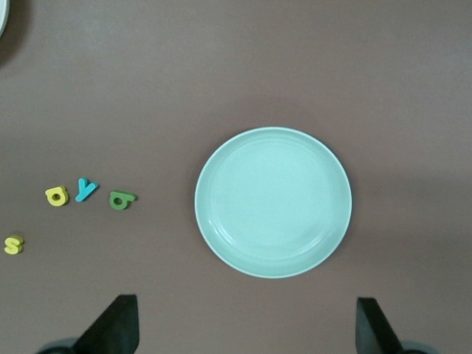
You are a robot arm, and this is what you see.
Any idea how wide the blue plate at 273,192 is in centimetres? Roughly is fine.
20 centimeters
